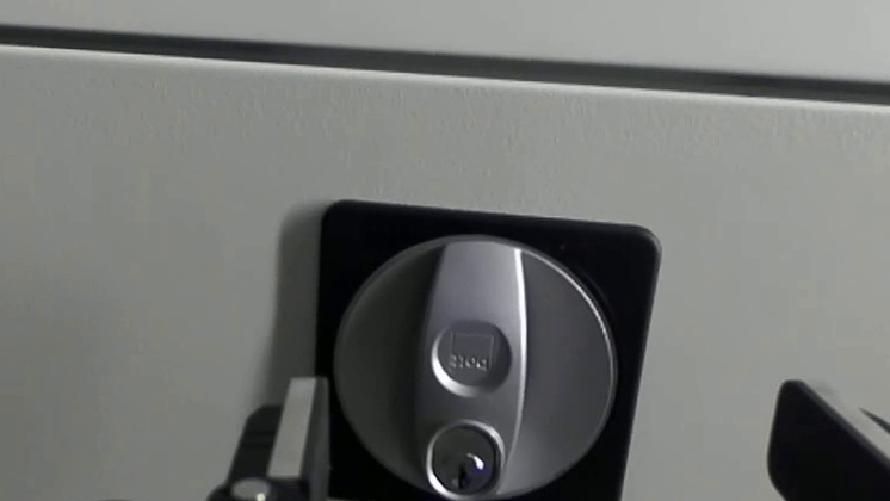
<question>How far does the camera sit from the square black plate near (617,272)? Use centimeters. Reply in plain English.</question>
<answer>21.8 centimetres, roughly.</answer>
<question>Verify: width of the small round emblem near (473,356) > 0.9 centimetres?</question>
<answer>Yes.</answer>
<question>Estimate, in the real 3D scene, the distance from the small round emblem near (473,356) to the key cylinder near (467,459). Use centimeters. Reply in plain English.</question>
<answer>That's roughly 2.9 centimetres.</answer>
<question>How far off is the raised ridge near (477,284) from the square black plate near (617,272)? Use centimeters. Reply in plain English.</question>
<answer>They're about 3.8 centimetres apart.</answer>
